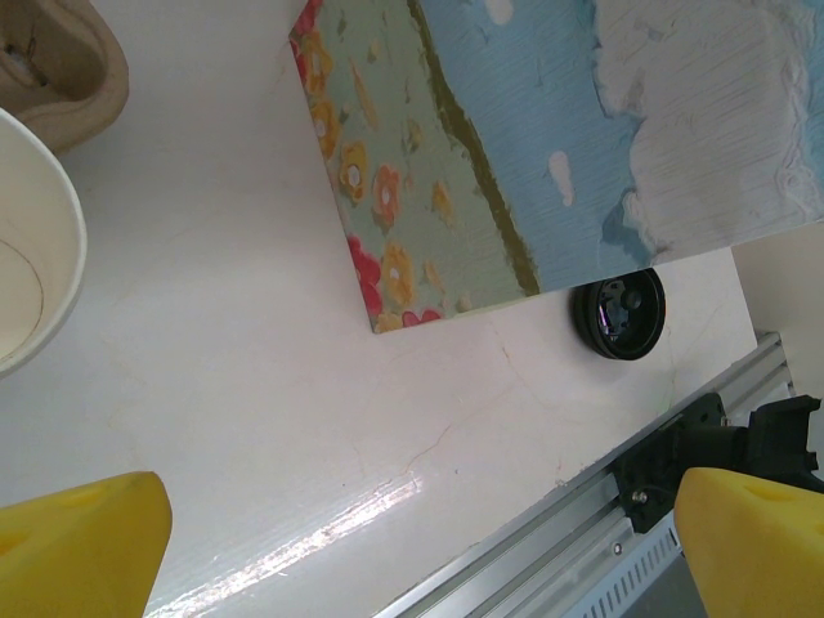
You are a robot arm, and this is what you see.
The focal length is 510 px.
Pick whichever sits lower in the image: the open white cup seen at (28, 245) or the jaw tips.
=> The jaw tips
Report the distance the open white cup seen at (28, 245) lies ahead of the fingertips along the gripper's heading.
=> 12.7 cm
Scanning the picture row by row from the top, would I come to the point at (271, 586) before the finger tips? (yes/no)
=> No
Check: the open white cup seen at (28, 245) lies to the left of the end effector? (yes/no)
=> Yes
